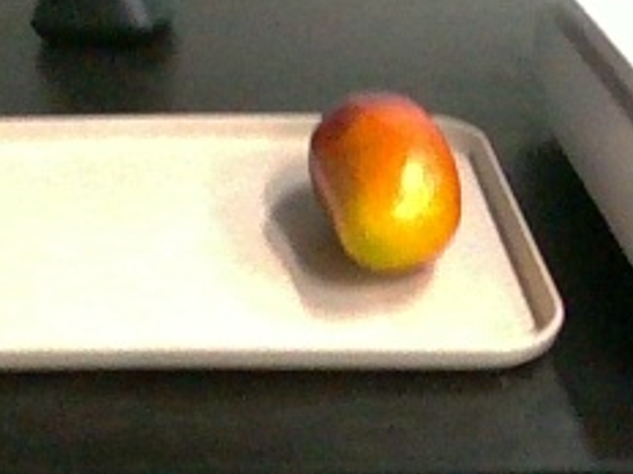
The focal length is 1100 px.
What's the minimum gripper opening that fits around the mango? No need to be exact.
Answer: about 59 mm
